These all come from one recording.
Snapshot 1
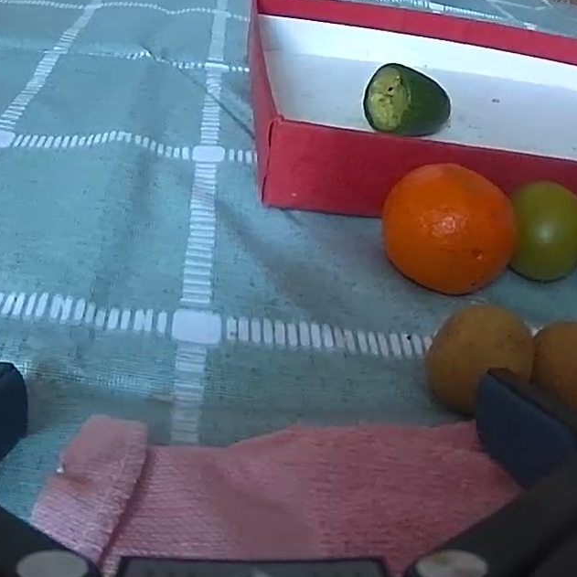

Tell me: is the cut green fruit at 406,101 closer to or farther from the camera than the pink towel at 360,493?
farther
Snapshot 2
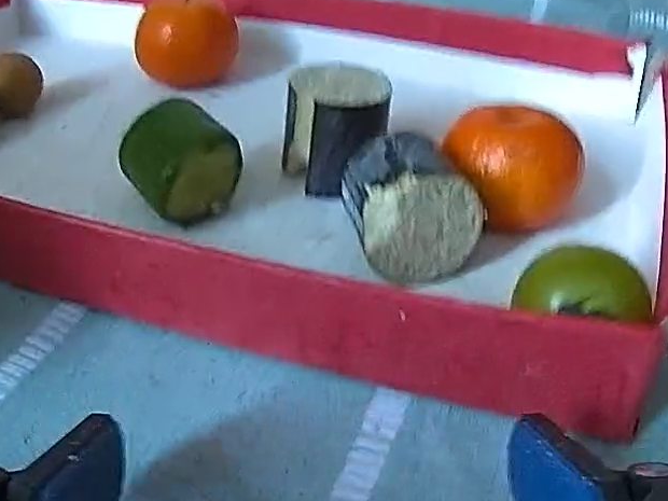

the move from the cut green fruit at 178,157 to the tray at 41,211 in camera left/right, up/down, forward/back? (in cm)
left 2.8 / down 1.6 / back 3.8
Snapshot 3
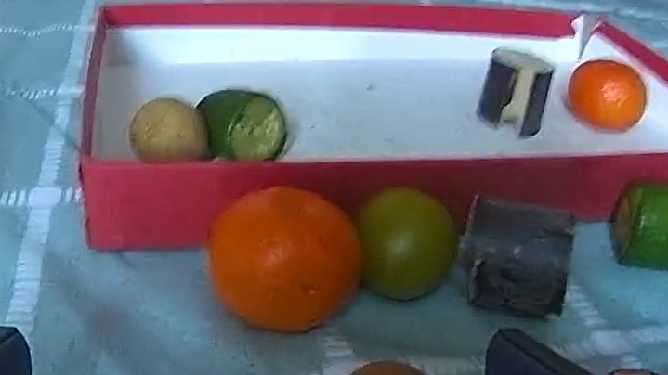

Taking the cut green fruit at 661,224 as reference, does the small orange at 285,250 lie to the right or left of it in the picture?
left
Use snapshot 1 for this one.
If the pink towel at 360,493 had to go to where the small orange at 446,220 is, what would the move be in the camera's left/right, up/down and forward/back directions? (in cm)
right 3.5 / up 5.3 / forward 6.9
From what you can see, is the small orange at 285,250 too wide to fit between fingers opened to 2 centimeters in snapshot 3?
Yep.
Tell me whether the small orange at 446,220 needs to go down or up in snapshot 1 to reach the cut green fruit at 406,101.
up
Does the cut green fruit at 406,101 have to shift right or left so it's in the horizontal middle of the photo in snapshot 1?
left
